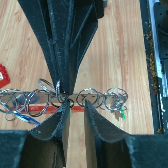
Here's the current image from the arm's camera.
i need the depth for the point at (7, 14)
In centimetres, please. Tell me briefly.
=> 56.6 centimetres.
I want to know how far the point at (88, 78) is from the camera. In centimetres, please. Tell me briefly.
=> Looks like 42.9 centimetres.
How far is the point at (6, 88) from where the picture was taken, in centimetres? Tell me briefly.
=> 45.3 centimetres, roughly.
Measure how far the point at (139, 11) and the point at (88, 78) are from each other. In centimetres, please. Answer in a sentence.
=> They're about 27.8 centimetres apart.
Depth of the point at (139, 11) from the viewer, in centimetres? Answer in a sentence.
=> That's 48.8 centimetres.
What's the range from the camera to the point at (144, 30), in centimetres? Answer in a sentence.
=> I'd say 47.9 centimetres.
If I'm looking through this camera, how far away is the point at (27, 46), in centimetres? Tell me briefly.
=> Around 49.9 centimetres.
